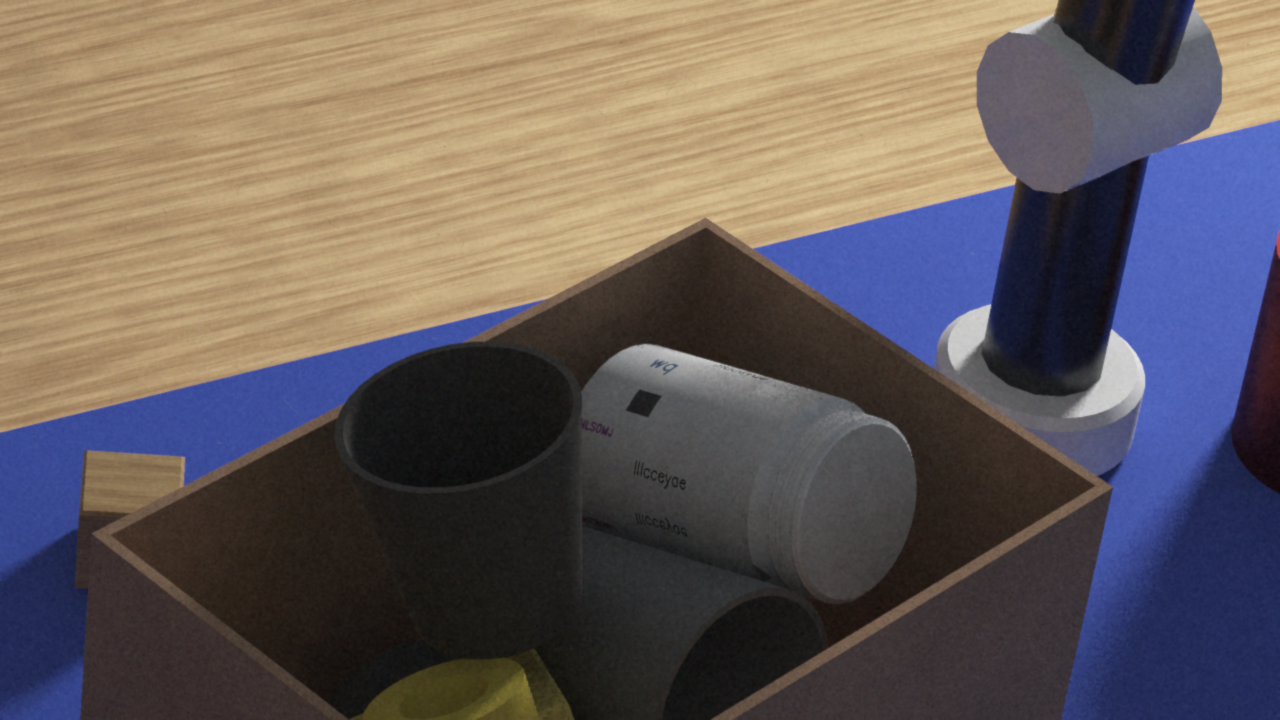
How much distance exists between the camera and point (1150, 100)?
6.228ft

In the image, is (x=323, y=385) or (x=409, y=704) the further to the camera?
(x=323, y=385)

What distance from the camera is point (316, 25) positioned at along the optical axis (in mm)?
3705

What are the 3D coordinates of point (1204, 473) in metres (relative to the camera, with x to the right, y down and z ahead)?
(0.232, 0.047, 2.016)

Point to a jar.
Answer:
[744, 473]

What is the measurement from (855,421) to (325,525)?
191 millimetres

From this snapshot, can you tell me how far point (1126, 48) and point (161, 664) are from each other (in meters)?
0.477

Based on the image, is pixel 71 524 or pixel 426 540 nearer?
pixel 426 540

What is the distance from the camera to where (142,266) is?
11.286ft

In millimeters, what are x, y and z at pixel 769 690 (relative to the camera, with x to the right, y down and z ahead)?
(43, 109, 1617)

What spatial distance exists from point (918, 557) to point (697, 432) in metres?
0.122

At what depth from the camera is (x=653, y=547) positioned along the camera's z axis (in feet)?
5.769

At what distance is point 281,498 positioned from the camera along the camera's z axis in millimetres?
1705

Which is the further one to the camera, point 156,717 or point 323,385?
point 323,385

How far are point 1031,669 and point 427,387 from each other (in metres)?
0.243

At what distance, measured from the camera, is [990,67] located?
6.290 ft

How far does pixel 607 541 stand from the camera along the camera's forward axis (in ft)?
5.729

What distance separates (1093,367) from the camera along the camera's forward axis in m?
1.988
